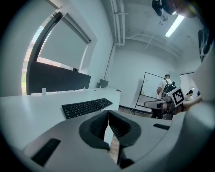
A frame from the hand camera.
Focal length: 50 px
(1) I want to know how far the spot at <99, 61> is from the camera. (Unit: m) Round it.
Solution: 1.17 m
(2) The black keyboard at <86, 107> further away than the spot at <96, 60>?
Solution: No
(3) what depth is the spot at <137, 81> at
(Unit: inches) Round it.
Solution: 78 in
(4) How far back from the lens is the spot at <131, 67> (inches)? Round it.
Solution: 79 in
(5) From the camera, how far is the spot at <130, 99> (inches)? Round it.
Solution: 82 in
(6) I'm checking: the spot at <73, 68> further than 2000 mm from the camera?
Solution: No
